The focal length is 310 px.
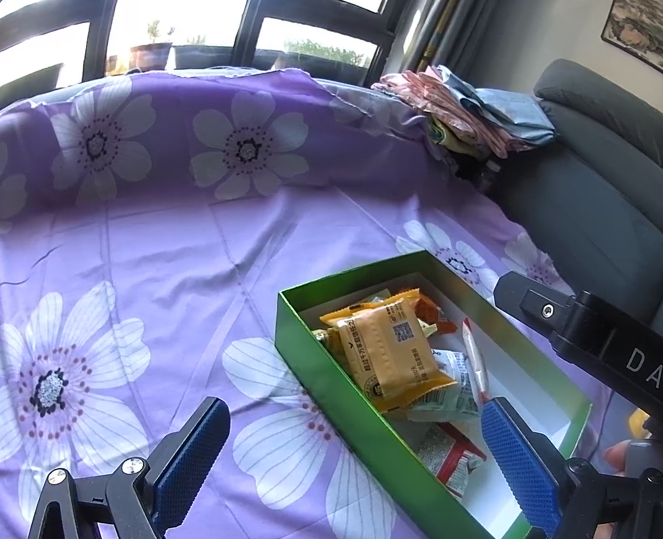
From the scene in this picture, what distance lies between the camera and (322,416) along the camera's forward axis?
0.806 ft

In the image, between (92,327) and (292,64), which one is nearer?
(92,327)

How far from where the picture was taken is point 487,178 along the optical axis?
0.742 metres

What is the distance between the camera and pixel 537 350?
0.873 feet

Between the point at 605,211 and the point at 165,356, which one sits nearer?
the point at 165,356

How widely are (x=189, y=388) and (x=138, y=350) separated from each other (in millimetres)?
69

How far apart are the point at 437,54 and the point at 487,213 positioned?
865mm

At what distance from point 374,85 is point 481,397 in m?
0.876

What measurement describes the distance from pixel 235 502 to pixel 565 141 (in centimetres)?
112.3

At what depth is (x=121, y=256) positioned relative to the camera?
1.119ft

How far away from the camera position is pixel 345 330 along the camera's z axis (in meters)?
0.235

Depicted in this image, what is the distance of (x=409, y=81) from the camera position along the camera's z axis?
0.732m

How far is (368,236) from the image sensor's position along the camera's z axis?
1.592 feet

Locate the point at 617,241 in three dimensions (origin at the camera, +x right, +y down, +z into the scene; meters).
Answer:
(0.720, -0.103, 0.551)

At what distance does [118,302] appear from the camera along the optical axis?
0.289m

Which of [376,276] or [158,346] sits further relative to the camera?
[376,276]

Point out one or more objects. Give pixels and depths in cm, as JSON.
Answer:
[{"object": "purple flowered cloth", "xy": [167, 278], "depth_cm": 33.2}]

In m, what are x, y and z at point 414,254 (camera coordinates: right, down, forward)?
(0.096, -0.019, 0.357)
